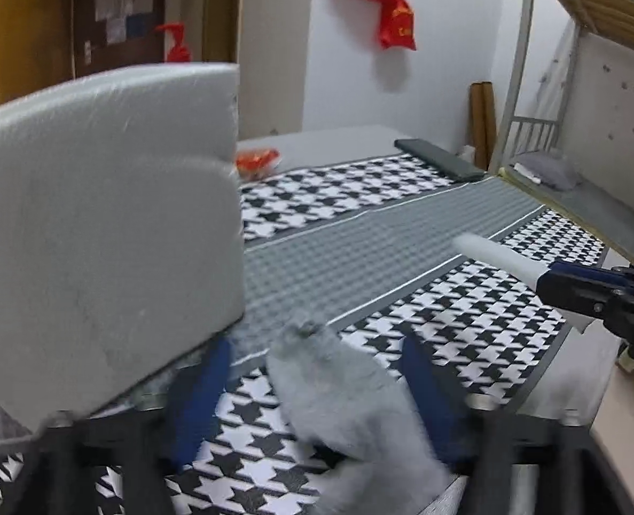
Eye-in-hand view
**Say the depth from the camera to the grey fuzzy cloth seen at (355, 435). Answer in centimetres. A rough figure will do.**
16

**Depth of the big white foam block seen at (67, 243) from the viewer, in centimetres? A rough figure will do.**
10

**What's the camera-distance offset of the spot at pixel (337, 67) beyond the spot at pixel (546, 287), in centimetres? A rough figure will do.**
117

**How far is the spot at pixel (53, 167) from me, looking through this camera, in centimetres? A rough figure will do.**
9

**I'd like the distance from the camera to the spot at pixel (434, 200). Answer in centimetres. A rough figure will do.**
40

